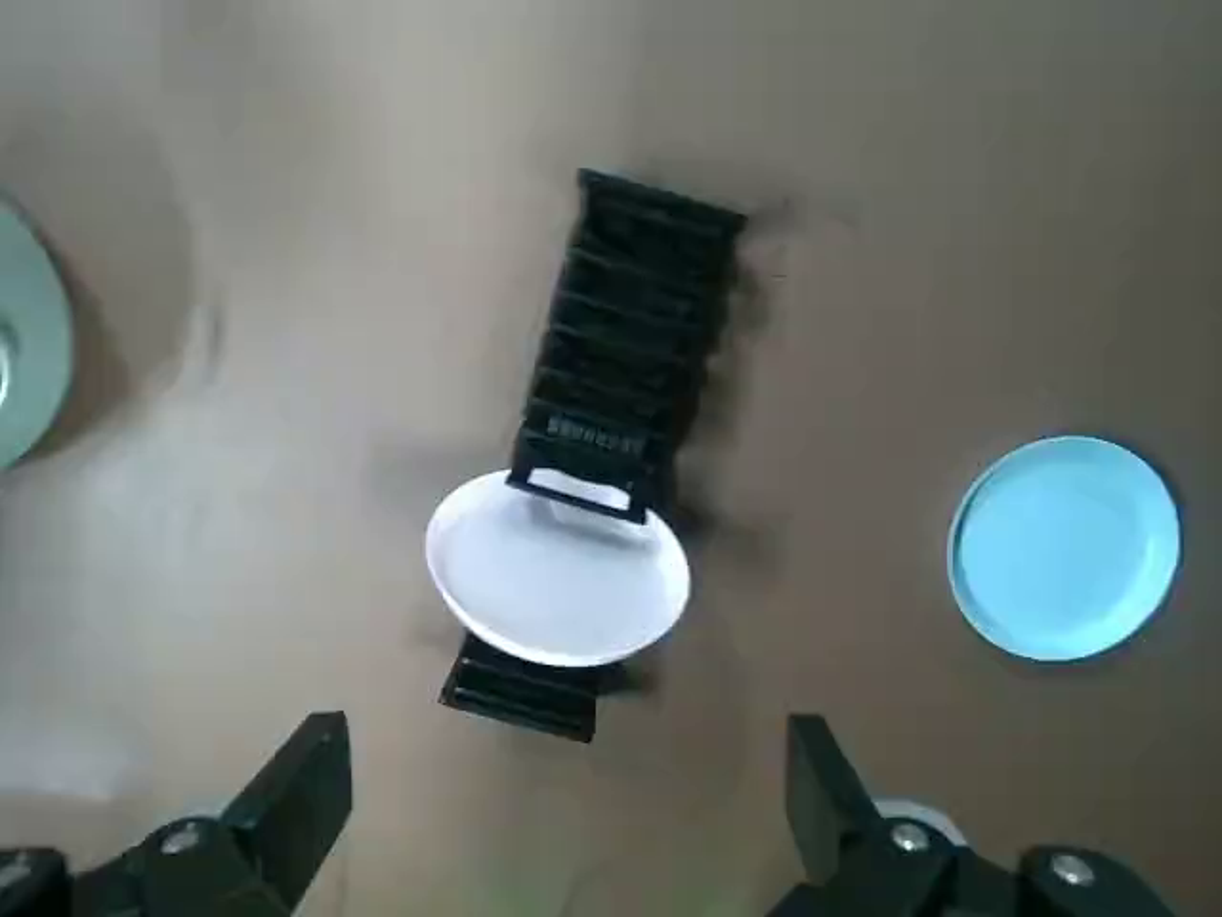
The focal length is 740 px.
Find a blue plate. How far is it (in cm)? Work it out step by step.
Pixel: (1062, 549)
Edges: (948, 548), (1179, 548)
Span in the image = 1179 - 948 = 231 px
True span ≈ 18.1 cm
Distance = focal length * true span / span in the image = 740 * 18.1 / 231 = 58.0 cm
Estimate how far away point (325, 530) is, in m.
0.61
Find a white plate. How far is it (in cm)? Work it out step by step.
Pixel: (558, 583)
Edges: (427, 542), (681, 611)
Span in the image = sqrt((681 - 427)^2 + (611 - 542)^2) = 263 px
True span ≈ 17.7 cm
Distance = focal length * true span / span in the image = 740 * 17.7 / 263 = 49.8 cm
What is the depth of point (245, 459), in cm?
60.0
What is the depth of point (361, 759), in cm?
63.9
